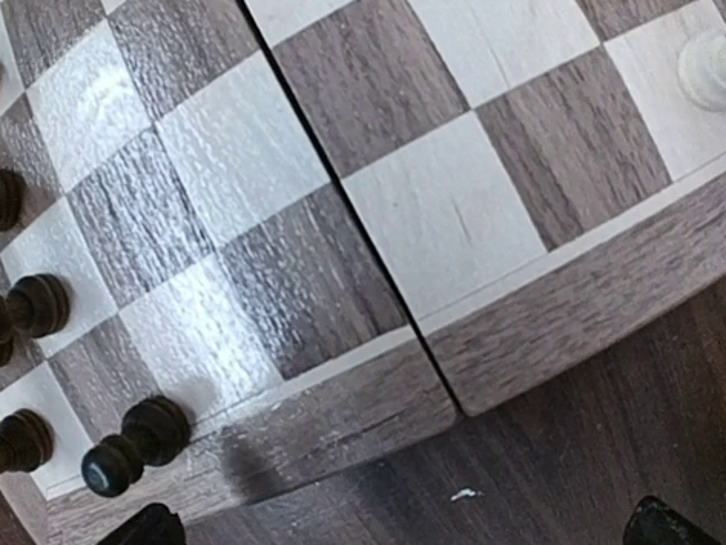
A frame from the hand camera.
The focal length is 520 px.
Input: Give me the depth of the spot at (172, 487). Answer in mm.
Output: 115
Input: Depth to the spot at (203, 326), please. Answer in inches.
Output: 4.2
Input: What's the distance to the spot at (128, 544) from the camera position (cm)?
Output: 7.7
